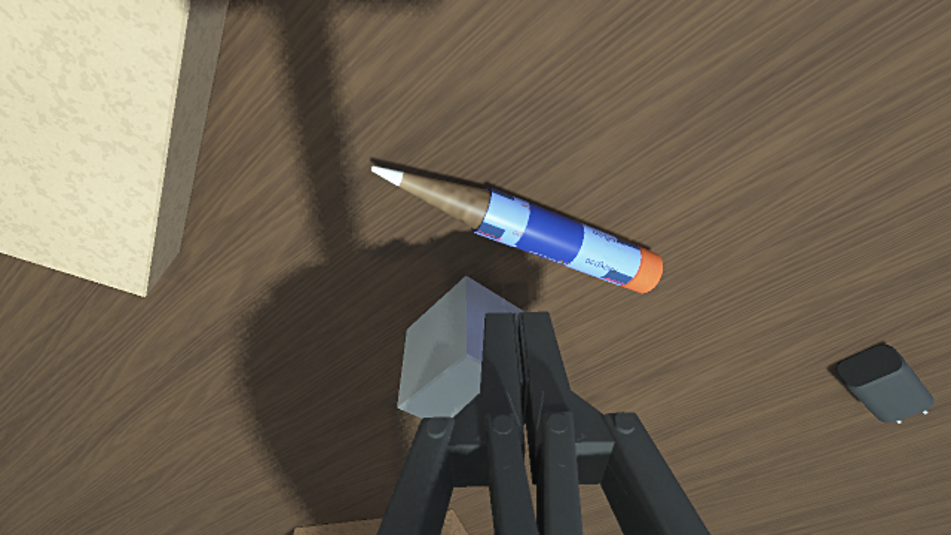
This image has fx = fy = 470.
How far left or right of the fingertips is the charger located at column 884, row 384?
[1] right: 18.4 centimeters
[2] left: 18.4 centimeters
1

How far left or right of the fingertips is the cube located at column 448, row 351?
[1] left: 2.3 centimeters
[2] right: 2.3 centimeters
1

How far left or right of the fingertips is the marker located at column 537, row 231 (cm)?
right: 0.9 centimeters

